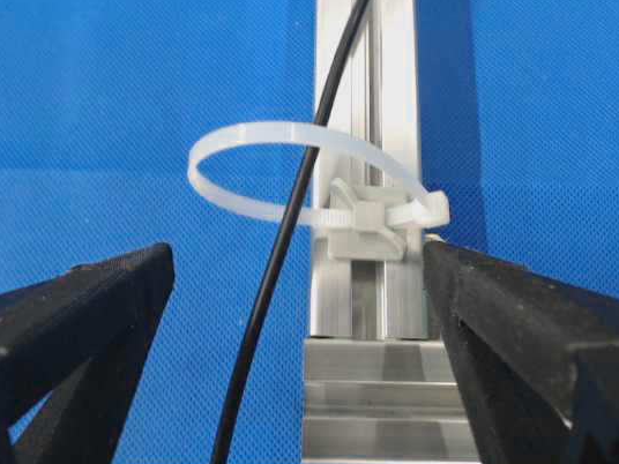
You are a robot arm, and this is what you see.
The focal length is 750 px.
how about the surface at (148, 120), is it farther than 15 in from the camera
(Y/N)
N.
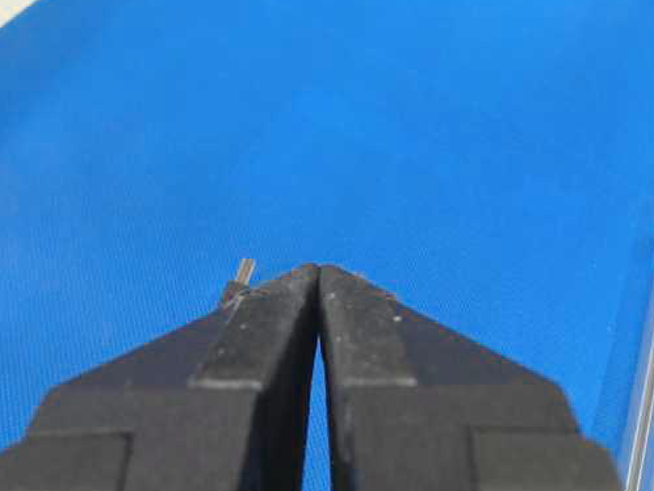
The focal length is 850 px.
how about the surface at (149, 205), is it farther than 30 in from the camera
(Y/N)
N.
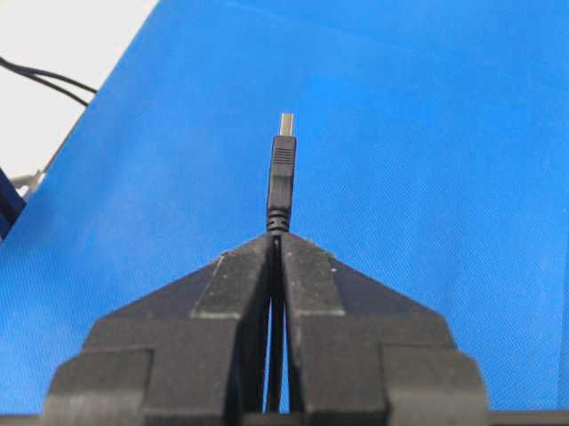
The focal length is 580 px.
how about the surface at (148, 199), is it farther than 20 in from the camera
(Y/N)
N.
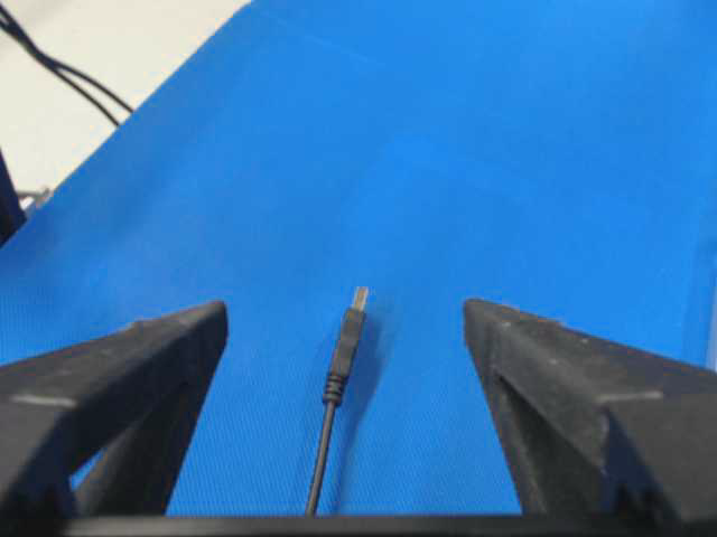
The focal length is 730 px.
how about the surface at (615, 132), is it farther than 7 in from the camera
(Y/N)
Y.
